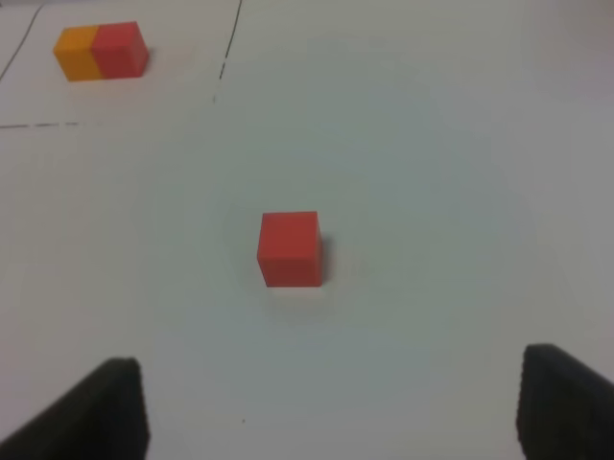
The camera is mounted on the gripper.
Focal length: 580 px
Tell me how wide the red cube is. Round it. Roughly 4 centimetres.
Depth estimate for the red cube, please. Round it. Roughly 39 centimetres.
